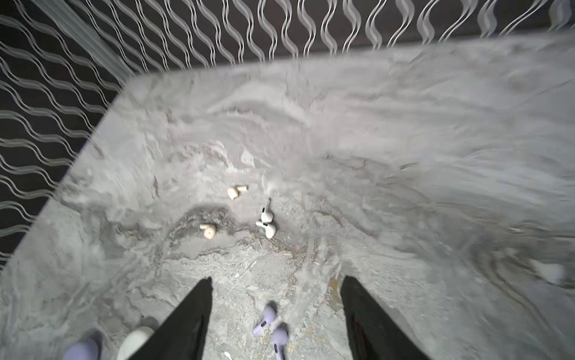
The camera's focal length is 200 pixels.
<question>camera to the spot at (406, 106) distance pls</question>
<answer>29.9 centimeters.</answer>
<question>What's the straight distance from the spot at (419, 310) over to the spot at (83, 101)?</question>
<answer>82.5 centimeters.</answer>
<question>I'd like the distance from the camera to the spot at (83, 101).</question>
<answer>55.1 centimeters.</answer>
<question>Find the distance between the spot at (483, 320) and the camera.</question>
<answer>18.5 centimeters.</answer>
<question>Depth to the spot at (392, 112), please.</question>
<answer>30.2 centimeters.</answer>
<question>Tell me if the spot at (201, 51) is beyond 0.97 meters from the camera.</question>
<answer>No.</answer>
